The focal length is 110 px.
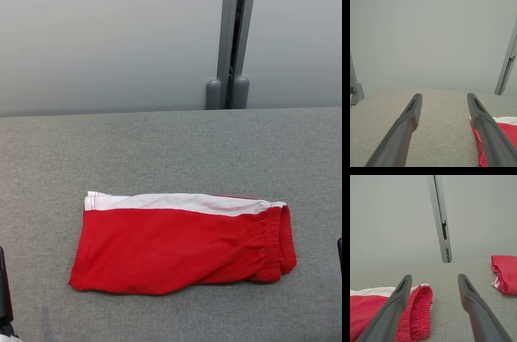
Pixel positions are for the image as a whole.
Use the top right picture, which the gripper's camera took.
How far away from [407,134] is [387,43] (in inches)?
29.34

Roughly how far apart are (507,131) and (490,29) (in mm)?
578

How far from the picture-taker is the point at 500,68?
67.4 cm

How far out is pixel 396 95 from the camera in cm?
43.3

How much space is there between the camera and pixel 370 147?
23.0 cm

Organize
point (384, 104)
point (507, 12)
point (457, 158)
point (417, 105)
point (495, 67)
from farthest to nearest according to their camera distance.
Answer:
1. point (495, 67)
2. point (507, 12)
3. point (384, 104)
4. point (457, 158)
5. point (417, 105)

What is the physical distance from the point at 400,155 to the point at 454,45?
67.5 cm

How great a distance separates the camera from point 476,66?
2.270 ft

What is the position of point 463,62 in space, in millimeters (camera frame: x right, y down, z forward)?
(186, -133, 695)

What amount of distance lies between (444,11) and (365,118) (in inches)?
24.08

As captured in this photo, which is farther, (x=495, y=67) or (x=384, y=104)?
(x=495, y=67)

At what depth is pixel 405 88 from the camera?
0.491 m

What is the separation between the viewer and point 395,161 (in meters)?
0.057

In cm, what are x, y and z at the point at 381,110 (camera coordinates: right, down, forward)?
(-15.3, 7.9, 34.9)

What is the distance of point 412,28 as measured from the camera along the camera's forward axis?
66.6 cm

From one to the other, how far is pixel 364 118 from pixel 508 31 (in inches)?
30.27

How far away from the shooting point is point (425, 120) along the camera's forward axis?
0.294 meters

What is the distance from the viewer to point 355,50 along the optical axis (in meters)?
0.763

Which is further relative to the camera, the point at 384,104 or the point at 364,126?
the point at 384,104

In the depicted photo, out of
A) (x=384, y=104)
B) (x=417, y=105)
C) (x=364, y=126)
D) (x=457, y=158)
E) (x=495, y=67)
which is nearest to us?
(x=417, y=105)

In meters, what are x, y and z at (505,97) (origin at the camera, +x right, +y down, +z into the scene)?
(0.298, 0.057, 0.430)

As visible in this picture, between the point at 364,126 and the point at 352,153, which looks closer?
the point at 352,153

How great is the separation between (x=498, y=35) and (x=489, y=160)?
72.4cm
